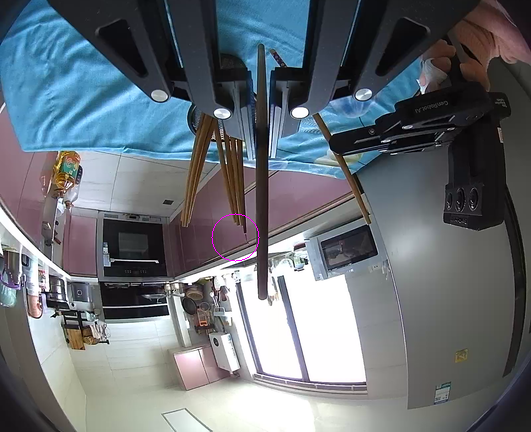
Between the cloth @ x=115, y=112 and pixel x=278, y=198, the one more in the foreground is the cloth @ x=115, y=112.
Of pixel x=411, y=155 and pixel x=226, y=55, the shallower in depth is pixel x=226, y=55.
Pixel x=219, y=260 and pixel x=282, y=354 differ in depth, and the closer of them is pixel x=219, y=260.
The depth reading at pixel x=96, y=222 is 1.673 metres.
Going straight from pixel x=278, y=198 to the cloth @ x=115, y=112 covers 0.924 metres.
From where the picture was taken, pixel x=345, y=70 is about 0.064 metres away.
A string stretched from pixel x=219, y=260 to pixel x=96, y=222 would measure 1.543 metres.
